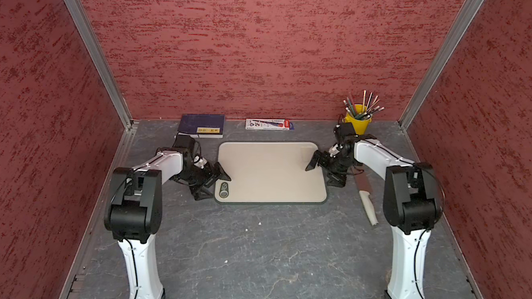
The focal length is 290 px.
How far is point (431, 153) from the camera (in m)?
1.093
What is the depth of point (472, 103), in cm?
89.3
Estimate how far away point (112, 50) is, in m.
1.017
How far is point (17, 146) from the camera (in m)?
0.690
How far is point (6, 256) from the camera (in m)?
0.660
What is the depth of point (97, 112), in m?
1.045
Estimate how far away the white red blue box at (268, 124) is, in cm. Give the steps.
Physical span ≈ 21.1 cm
Opposite edges: (243, 124), (293, 124)
Span in the image = 293 − 243 = 50 px
Distance from the camera = focal length × physical span / span in the image = 290 × 21.1 / 50 = 122.4 cm
